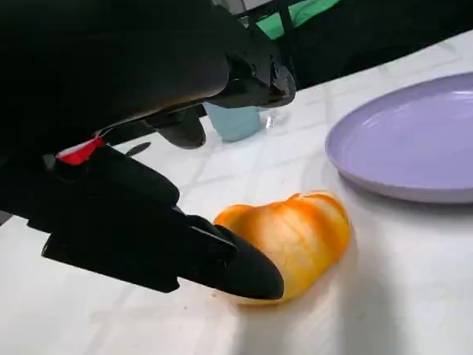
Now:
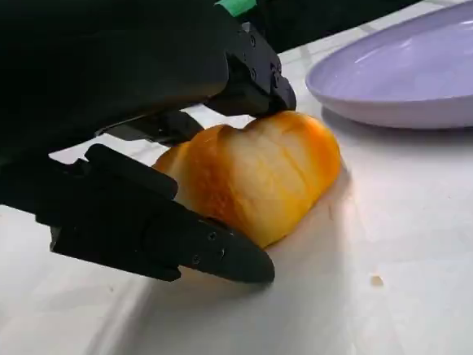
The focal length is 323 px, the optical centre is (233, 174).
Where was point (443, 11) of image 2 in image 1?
[439, 80]
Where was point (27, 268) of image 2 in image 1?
[116, 284]
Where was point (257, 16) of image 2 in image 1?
[284, 41]
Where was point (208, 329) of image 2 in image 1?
[256, 339]
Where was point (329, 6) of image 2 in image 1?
[352, 35]
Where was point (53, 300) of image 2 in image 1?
[144, 311]
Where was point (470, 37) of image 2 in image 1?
[462, 107]
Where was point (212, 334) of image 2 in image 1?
[259, 342]
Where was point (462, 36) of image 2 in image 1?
[455, 104]
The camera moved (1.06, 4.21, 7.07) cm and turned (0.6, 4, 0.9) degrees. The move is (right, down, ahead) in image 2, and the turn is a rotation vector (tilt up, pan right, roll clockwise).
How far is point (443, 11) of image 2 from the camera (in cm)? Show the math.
Match in image 1: (439, 80)
Lens distortion: small
Corrected for the turn = (439, 80) rotated by (-0.6, -4, -0.9) degrees = (407, 84)
Disparity in y = 84 - 11 = 73 px
Pixels from centre = 84 - 174 = -90 px
Depth = (focal length * move down - pixels from centre * move ahead) / disparity = (323 * 4.21 - (-90) * 7.07) / 73 = (1359.83 - (-636.3)) / 73 = 1996.13 / 73 = 27.3 cm
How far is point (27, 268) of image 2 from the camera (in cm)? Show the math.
Match in image 1: (116, 284)
Lens distortion: small
Corrected for the turn = (116, 284) rotated by (-0.6, -4, -0.9) degrees = (91, 293)
Disparity in x = 91 - 27 = 64 px
Pixels from centre = 91 - 233 = -142 px
Depth = (focal length * move right - pixels from centre * move ahead) / disparity = (323 * 1.06 - (-142) * 7.07) / 64 = (342.38 - (-1003.94)) / 64 = 1346.32 / 64 = 21.0 cm
